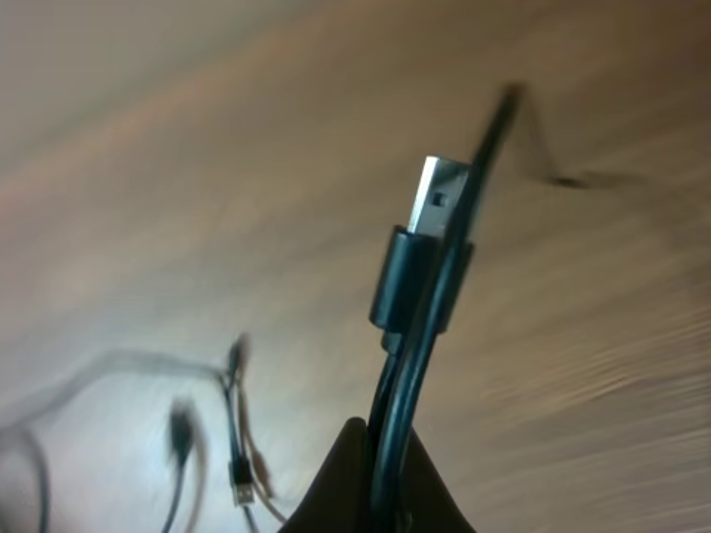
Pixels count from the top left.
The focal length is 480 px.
[request] Pixel (x=182, y=480) is how far from the camera? Tell me briefly.
[reply] Depth: 341 mm.
[request] Pixel (x=182, y=480) and pixel (x=162, y=225): distance? Tell me briefly.
[reply] About 203 mm.
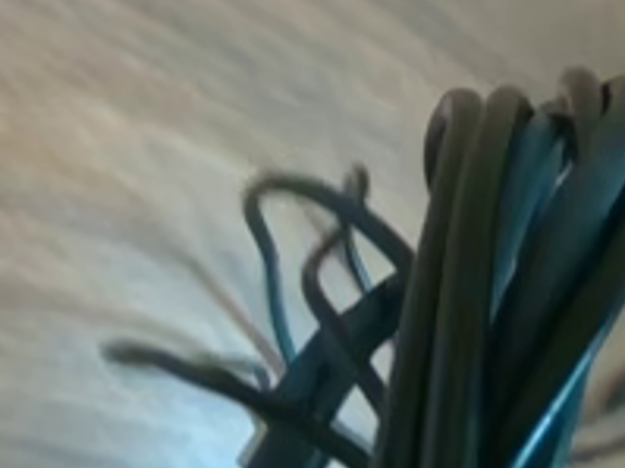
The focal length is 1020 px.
[request] Pixel (x=136, y=343) is how far from the camera? Tell me briefly.
[reply] Depth: 283 mm.
[request] Pixel (x=365, y=4) and pixel (x=456, y=51): distance? Tell me briefly.
[reply] About 44 mm.
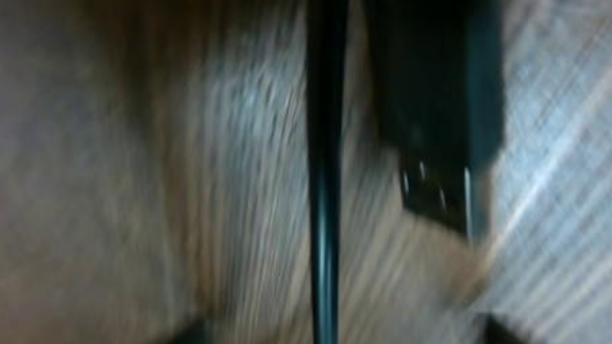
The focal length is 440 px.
[request] Pixel (x=454, y=316) is how far from the camera? Tell me briefly.
[reply] Depth: 101 mm.
[request] Pixel (x=38, y=260) and pixel (x=394, y=335): distance? Tell me briefly.
[reply] About 80 mm.
